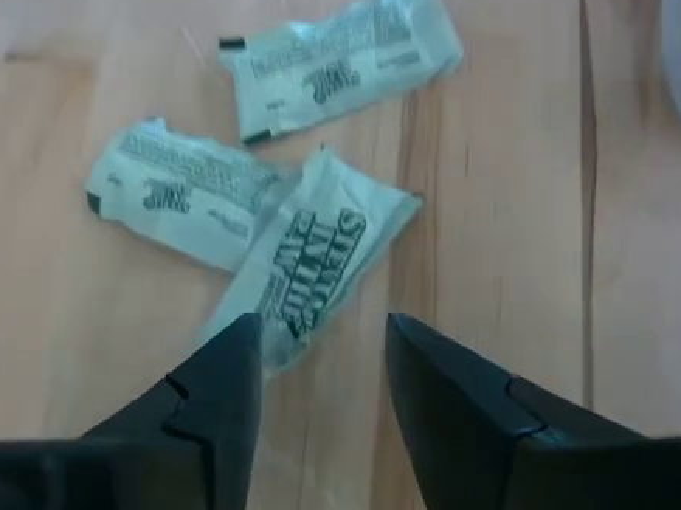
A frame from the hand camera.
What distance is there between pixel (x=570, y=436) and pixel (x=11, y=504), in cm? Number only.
5.9

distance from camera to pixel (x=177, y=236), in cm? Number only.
12.1

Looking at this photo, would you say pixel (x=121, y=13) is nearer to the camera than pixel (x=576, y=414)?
No

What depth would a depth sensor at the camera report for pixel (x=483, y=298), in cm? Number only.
11.9

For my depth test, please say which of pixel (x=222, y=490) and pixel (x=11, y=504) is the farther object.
pixel (x=222, y=490)

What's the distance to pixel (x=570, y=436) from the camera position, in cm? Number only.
6.4

